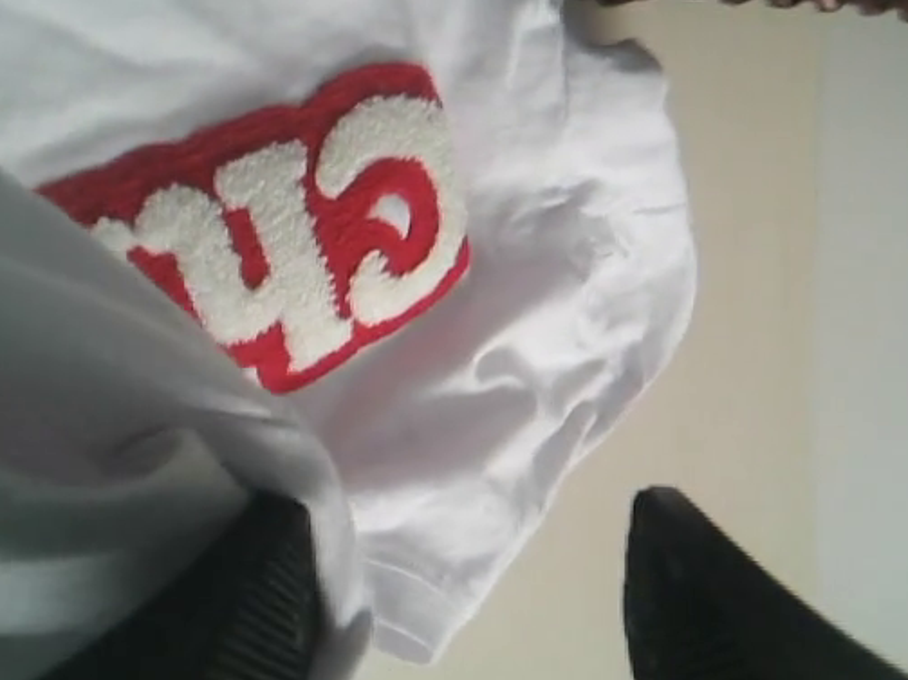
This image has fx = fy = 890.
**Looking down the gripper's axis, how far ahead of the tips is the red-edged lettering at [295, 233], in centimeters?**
about 14.2 centimeters

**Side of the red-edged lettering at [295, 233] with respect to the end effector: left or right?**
left

